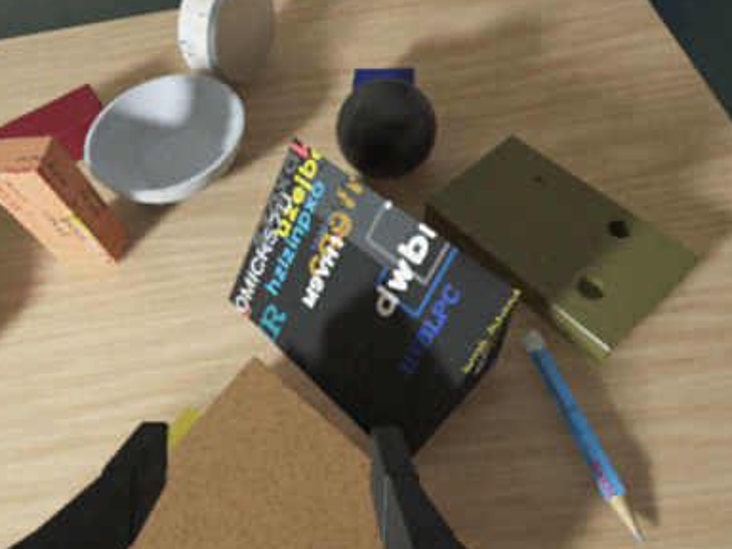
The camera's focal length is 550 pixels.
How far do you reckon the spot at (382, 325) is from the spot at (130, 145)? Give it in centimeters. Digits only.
25.3
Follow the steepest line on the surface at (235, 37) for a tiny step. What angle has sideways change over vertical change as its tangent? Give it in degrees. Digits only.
0
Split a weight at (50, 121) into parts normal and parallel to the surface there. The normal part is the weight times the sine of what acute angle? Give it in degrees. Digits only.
90
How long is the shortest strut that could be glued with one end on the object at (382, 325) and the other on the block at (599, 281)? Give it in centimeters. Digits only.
3.8
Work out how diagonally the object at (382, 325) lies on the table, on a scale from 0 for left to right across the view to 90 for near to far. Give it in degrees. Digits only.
43
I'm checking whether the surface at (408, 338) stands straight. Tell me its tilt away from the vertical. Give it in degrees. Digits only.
44
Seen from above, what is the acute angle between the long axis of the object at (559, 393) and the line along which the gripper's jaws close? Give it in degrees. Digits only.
73
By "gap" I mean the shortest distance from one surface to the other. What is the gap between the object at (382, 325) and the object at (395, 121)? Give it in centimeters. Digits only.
3.5
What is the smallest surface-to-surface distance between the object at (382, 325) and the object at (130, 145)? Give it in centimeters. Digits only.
5.9
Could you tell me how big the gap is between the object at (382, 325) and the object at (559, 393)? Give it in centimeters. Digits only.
1.6
